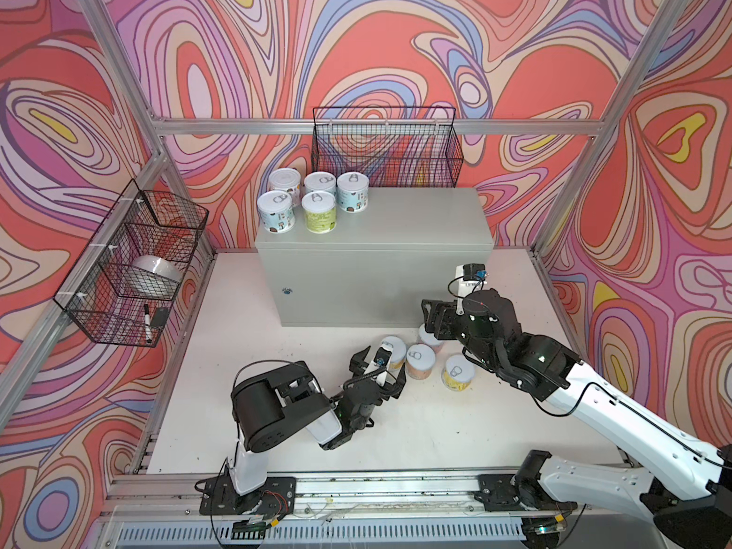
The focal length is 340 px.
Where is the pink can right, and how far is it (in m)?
(425, 337), 0.950 m
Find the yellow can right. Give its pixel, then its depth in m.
(457, 373), 0.879 m
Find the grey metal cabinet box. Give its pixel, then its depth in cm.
(415, 234), 78.5 cm
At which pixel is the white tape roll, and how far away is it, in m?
(150, 274), 0.707 m
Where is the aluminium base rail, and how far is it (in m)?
(199, 509), 0.726 m
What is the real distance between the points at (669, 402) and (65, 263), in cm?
127.4
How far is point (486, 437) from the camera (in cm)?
83.9
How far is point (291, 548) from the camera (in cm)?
69.1
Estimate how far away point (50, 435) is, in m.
0.62
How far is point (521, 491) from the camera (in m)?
0.67
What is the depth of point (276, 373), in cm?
53.6
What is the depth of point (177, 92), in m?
0.86
